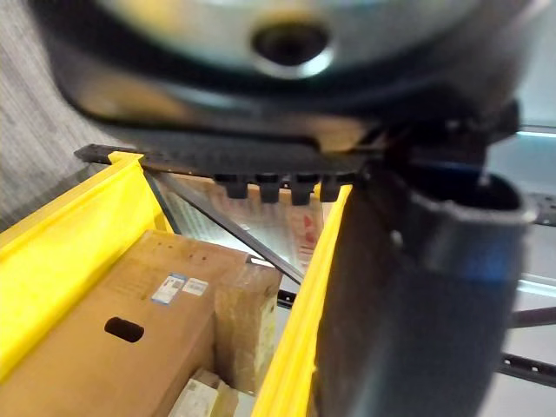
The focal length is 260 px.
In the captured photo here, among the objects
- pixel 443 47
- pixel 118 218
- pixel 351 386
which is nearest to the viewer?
pixel 443 47

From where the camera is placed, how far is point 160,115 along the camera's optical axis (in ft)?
0.160

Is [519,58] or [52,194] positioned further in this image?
[52,194]

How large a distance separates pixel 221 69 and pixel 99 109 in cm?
2.5

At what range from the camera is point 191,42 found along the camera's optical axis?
41 millimetres

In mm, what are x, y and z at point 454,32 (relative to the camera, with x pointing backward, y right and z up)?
(-39, 25, 29)

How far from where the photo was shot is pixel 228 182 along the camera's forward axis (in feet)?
0.341

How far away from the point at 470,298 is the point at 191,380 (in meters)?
0.437

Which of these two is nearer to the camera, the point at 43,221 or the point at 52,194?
the point at 43,221

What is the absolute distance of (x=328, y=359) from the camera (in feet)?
0.244

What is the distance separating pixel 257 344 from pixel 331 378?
1.227 feet

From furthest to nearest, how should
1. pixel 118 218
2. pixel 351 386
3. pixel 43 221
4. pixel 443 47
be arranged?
pixel 118 218, pixel 43 221, pixel 351 386, pixel 443 47

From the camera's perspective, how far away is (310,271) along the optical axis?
0.302 m

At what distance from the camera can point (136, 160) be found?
0.596 meters

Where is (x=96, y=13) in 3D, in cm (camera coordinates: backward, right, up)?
(-3.9, -2.9, 3.2)

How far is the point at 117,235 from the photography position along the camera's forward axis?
23.18 inches

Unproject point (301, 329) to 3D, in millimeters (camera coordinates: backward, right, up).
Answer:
(-249, 12, -103)

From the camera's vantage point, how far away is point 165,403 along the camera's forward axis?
14.88 inches

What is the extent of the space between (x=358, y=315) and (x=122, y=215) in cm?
66.4

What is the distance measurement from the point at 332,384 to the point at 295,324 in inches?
7.65

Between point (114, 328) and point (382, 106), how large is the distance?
57.6 cm

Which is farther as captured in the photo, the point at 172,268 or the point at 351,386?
the point at 172,268

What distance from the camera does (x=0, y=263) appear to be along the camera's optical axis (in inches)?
16.01
